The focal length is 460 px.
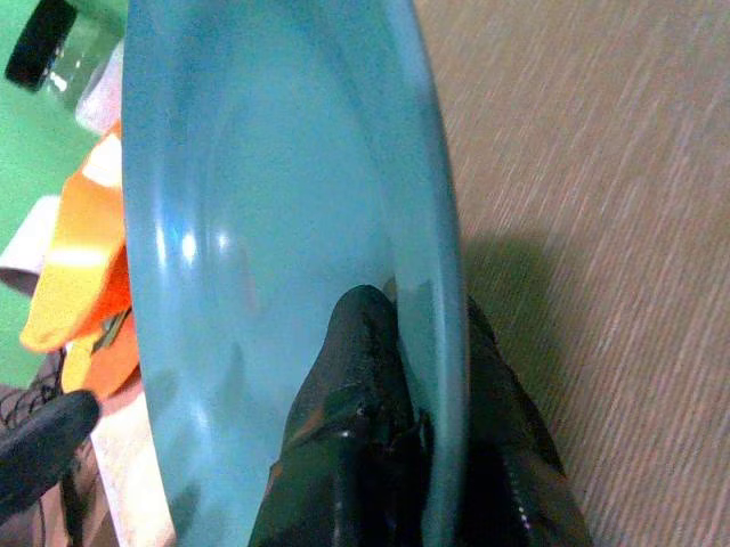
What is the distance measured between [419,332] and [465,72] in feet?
0.429

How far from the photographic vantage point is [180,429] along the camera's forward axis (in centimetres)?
18.1

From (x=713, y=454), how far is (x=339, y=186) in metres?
0.087

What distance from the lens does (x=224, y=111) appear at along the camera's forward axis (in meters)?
0.152

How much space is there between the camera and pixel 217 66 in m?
0.141

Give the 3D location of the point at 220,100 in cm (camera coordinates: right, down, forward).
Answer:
(-4.7, -5.4, 15.0)

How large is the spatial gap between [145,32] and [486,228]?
123 mm

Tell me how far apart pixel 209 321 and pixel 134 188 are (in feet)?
0.209

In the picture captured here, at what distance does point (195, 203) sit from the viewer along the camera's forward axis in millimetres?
189

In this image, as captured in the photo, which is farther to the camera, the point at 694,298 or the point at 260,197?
the point at 260,197

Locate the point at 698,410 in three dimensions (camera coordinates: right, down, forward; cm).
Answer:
(6.0, 2.6, 8.3)

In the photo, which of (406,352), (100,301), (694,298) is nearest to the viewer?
(406,352)

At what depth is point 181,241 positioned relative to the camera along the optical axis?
0.651ft

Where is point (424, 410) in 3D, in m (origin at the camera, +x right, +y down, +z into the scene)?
(0.008, 0.019, 0.061)

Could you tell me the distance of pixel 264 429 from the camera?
0.479 ft

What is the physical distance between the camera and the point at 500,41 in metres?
0.158

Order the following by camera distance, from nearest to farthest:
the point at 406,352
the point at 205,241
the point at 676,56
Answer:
the point at 406,352 → the point at 676,56 → the point at 205,241

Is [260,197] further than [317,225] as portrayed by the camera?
Yes

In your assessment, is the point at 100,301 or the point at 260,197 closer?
the point at 260,197

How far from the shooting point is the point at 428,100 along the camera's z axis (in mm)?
53

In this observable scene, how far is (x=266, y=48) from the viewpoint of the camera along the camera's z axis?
11.7cm

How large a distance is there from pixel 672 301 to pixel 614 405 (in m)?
0.024
